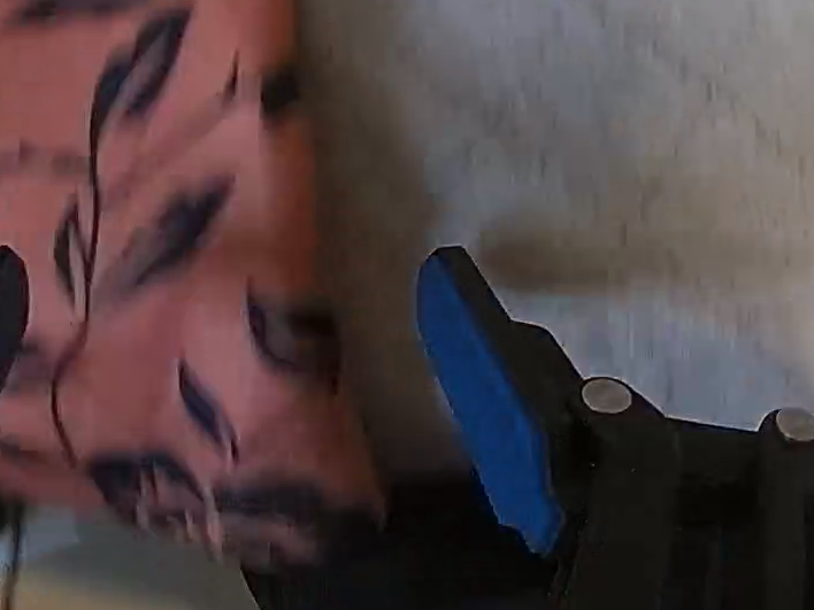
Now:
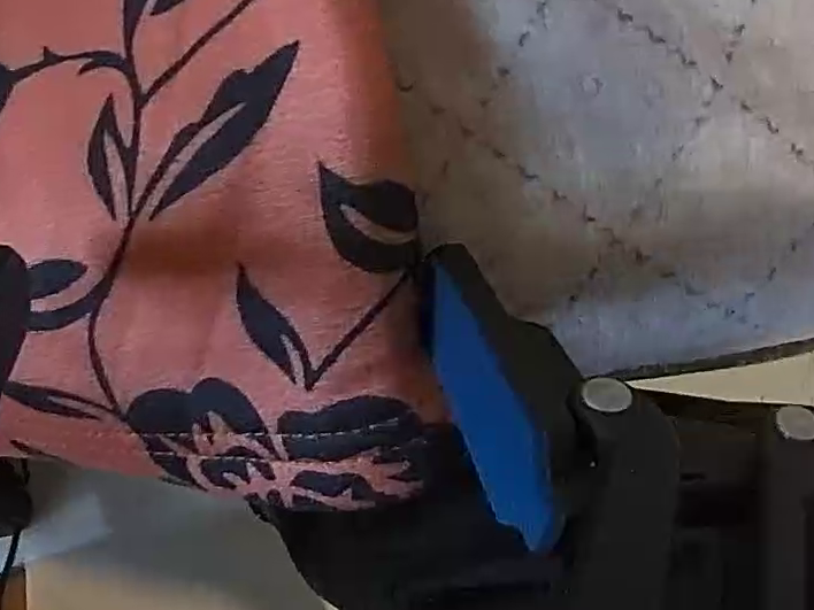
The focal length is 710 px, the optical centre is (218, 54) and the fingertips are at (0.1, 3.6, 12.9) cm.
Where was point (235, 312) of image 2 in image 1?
[177, 396]
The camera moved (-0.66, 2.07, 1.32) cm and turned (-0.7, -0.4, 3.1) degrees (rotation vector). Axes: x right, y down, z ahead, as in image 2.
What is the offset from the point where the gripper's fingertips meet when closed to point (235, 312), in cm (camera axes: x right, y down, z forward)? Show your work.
Match in image 1: (177, 396)
Lens distortion: too large to triangulate
Depth: about 10.5 cm
Right of the camera: about 0.3 cm
Down from the camera: about 4.0 cm
Offset = (right, down, depth) - fingertips = (0.3, 4.0, 10.5) - (0.1, 3.6, 12.9) = (0.2, 0.4, -2.4) cm
Between the fingers? yes
